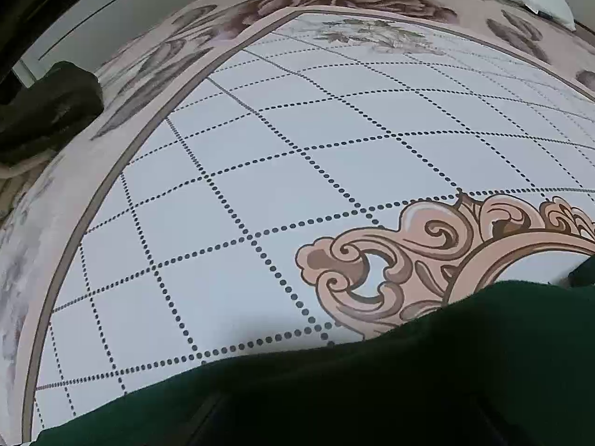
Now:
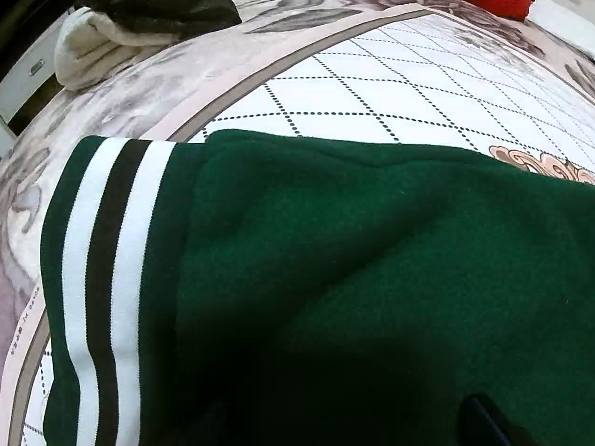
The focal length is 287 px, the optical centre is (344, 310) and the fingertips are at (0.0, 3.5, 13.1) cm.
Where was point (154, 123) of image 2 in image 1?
[28, 307]
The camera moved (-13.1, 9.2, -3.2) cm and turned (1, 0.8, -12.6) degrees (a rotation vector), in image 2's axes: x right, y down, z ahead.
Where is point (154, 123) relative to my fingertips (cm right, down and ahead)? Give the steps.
Match in image 1: (28, 307)
Lens distortion: too large to triangulate
Depth by eye ≈ 15.7 cm
Right of the camera ≈ -15.4 cm
Down from the camera ≈ -15.2 cm
From the fingertips = (right, down, depth) - fingertips = (-15.4, -15.2, 15.7) - (0.0, 3.5, 13.1) = (-15.4, -18.7, 2.6) cm
Between the fingers? no
